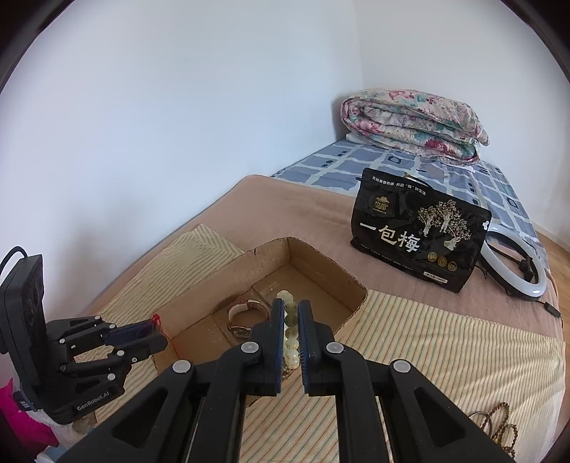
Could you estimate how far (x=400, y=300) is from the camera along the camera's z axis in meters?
0.297

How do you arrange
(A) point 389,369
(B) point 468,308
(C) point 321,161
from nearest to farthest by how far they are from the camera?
(A) point 389,369, (B) point 468,308, (C) point 321,161

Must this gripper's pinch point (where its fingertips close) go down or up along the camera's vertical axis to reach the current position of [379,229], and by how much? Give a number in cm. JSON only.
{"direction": "up", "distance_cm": 6.6}

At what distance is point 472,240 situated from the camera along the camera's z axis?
246 mm

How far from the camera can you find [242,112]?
546mm

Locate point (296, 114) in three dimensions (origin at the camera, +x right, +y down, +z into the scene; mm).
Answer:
(37, -514, 736)

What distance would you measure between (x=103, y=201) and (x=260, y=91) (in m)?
0.550

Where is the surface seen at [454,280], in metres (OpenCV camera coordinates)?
(0.276, 0.055, 0.281)

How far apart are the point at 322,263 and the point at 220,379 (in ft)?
0.876

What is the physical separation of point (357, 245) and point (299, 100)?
65.7 cm

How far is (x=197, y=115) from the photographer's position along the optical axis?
0.442 m

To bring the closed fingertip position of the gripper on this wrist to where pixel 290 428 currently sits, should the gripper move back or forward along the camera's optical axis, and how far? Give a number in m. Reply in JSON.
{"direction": "forward", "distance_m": 0.057}

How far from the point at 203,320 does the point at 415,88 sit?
1587 millimetres

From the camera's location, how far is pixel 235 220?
0.504 metres

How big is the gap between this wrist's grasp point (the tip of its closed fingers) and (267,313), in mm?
180

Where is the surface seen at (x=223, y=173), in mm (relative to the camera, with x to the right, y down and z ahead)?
(-181, -212, 588)

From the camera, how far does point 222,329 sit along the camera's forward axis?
0.295m

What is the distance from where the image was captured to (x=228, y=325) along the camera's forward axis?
11.14 inches

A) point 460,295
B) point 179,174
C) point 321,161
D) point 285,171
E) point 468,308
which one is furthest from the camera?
point 321,161

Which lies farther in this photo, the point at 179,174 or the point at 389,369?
the point at 179,174

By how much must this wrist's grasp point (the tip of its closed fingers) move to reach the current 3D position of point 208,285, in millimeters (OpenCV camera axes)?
(-113, 19, 170)

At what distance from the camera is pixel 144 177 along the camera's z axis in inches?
15.76

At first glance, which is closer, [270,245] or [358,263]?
[270,245]

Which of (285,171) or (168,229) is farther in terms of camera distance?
(285,171)

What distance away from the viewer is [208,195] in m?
0.573

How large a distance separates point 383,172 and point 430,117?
2.434 feet

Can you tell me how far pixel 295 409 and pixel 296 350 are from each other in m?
0.163
